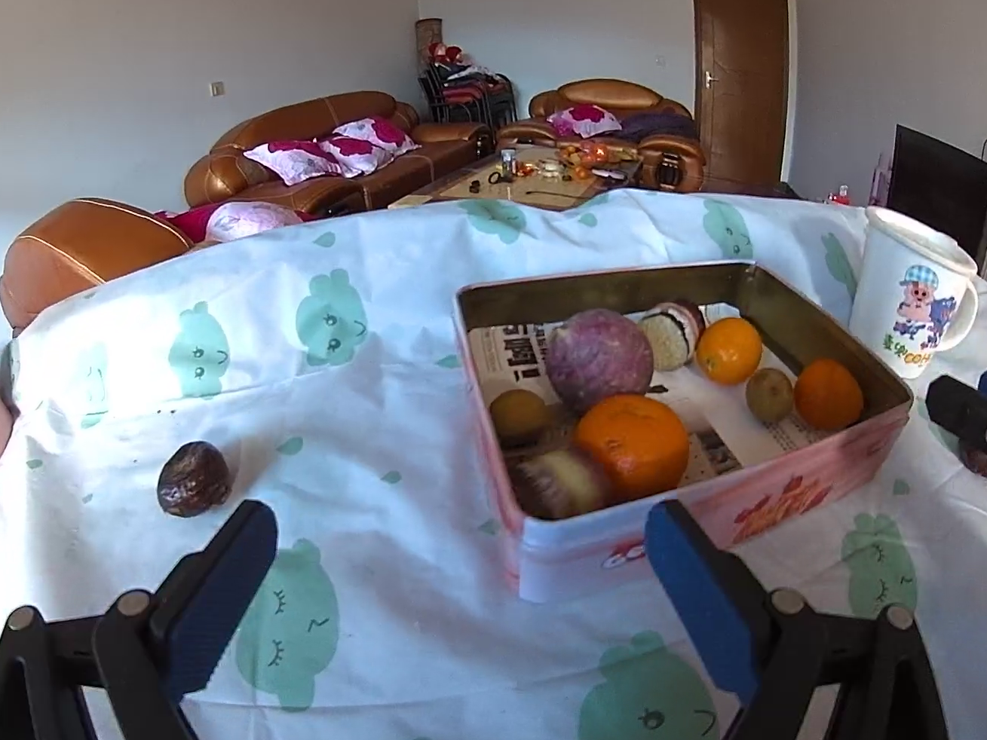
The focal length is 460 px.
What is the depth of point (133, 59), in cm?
151.2
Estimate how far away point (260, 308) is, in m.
0.27
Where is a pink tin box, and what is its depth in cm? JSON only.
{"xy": [553, 558], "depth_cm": 12.6}
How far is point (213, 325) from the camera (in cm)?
26.4
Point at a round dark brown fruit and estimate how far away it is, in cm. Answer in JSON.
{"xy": [193, 484], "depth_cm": 17.3}
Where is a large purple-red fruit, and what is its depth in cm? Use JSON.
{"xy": [599, 354], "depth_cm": 18.6}
